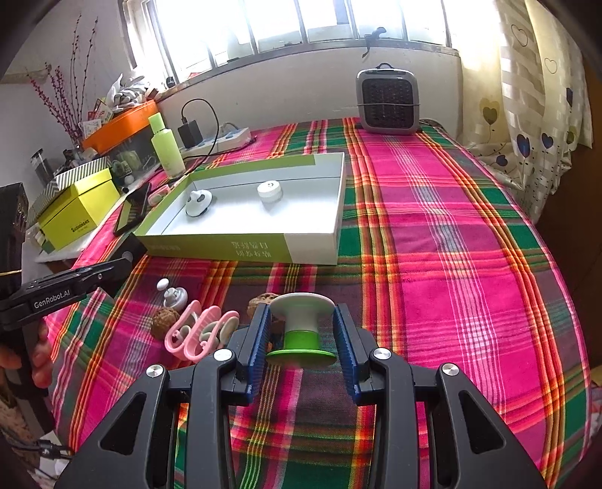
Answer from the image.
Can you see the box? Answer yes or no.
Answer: Yes.
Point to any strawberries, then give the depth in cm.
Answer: No strawberries visible.
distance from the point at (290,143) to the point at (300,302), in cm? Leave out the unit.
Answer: 39.0
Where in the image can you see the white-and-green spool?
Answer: (303,327)
